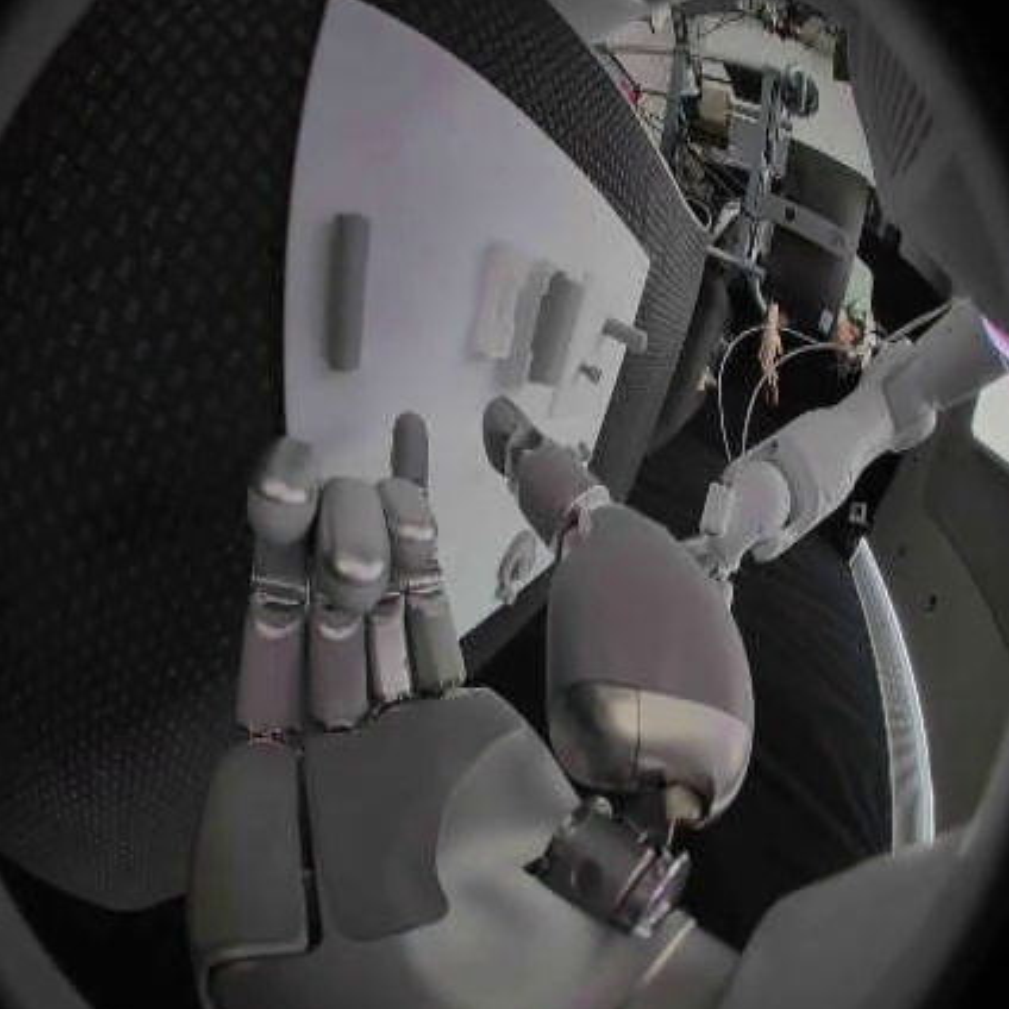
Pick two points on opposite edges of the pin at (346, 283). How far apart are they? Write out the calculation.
Physical size ~ 5.0 cm
Edges: (340, 370), (351, 213)
Apparent size = sqrt((351 - 340)**2 + (370 - 213)**2) = 157 px
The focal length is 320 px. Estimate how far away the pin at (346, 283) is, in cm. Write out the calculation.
Distance = focal length * physical size / apparent size = 320 * 5.0 / 157 = 10.2 cm
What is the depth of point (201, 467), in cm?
10.5
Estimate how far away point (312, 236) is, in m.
0.097
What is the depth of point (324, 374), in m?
0.127
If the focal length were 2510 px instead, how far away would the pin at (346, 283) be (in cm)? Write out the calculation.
Distance = focal length * physical size / apparent size = 2510 * 5.0 / 157 = 79.9 cm
